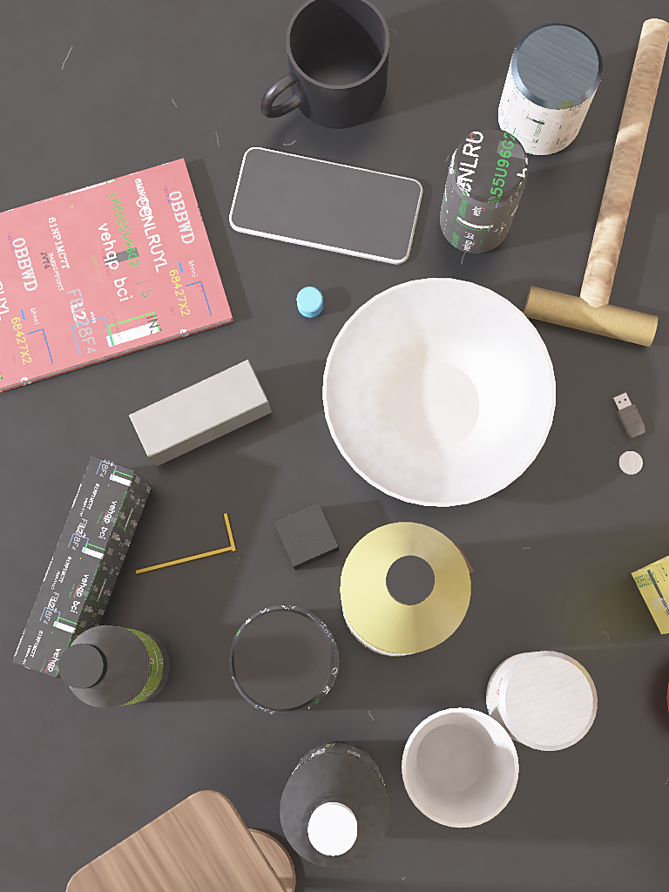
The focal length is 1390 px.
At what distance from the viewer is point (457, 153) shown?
1073mm

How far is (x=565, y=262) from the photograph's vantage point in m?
1.21

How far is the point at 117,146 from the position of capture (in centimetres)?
122.9

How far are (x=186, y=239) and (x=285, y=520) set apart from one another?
0.863 feet

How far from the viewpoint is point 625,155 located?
1196 millimetres

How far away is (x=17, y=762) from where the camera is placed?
1146mm

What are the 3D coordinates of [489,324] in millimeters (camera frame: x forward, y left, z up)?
(1165, -130, 102)

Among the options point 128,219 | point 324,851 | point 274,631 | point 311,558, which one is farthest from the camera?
point 128,219

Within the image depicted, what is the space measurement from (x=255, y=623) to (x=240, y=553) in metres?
0.14

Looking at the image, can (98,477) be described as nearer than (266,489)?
Yes

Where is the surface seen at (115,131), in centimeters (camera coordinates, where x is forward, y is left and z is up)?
(123.1, 19.4, 27.9)

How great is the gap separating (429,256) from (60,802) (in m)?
0.56

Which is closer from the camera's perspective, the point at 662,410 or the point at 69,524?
the point at 69,524

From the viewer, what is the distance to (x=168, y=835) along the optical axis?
2.774 ft

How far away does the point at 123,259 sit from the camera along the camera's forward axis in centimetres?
119.8

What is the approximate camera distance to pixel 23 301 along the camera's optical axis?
46.99 inches

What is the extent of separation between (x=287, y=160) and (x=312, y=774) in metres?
0.55
